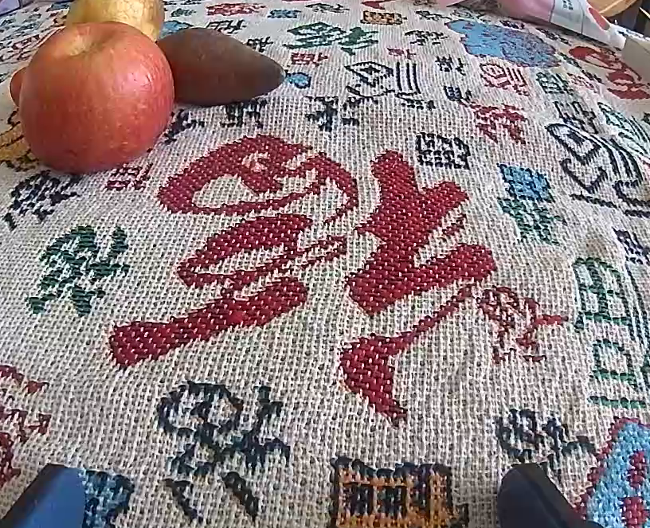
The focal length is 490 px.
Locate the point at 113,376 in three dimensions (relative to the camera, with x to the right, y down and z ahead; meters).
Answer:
(-0.058, 0.030, 0.124)

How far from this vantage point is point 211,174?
191 millimetres

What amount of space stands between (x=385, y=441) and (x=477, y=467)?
2.5 centimetres

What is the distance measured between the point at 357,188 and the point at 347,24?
0.687ft

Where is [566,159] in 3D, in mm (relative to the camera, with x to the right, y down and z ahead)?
(113, -52, 208)

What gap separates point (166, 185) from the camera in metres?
0.18

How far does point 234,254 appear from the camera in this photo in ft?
0.52

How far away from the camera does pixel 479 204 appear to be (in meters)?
0.18

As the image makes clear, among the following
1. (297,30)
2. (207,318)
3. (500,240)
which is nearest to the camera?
(207,318)

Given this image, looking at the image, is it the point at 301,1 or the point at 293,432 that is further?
the point at 301,1

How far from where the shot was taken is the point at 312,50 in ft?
0.94

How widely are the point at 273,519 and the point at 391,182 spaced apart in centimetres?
13.2

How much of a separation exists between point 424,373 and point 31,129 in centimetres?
17.4

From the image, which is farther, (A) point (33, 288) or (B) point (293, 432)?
(A) point (33, 288)

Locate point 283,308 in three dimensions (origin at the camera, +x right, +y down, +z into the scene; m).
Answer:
(-0.012, 0.013, 0.144)

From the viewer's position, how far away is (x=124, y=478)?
0.10 meters

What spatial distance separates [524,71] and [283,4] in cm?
20.0

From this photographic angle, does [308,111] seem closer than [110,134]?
No

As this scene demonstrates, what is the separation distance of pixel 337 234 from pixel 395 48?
19.3cm

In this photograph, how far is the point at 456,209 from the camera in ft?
0.59

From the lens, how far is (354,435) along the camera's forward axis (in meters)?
0.12

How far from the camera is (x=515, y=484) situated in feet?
0.31

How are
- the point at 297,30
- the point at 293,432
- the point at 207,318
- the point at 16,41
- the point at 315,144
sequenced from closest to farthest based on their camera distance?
the point at 293,432
the point at 207,318
the point at 315,144
the point at 297,30
the point at 16,41
